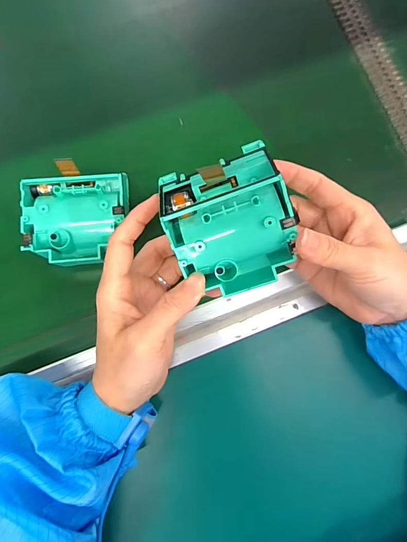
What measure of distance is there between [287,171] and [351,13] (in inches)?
9.11

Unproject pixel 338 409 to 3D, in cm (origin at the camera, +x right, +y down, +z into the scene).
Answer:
(17.4, 17.8, 46.0)

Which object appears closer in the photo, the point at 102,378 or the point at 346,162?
the point at 102,378

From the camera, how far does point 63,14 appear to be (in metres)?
0.56

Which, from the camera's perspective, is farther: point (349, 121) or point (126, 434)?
point (349, 121)

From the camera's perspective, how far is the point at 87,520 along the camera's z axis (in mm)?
234

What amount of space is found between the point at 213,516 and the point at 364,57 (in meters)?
0.55

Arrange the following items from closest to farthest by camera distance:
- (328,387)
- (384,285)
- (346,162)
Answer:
(384,285) < (346,162) < (328,387)

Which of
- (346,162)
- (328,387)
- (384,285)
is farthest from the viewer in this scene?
(328,387)

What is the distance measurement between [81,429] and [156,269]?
4.47 inches

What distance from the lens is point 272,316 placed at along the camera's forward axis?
0.29 metres

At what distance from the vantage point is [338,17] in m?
0.34

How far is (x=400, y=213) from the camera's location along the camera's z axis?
12.42 inches

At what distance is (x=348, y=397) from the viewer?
17.94 inches

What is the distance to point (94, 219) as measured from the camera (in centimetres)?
26.5

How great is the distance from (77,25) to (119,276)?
55.1 centimetres

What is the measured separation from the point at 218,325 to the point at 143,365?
0.09 m

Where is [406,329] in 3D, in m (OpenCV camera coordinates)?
(0.135, 0.039, 0.239)

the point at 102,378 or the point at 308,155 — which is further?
the point at 308,155

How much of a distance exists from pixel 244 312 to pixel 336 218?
4.06 inches

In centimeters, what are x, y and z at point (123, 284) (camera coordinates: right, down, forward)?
(-5.0, 0.8, 22.7)

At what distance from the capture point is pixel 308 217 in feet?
0.82

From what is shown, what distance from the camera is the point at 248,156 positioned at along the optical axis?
0.22 meters
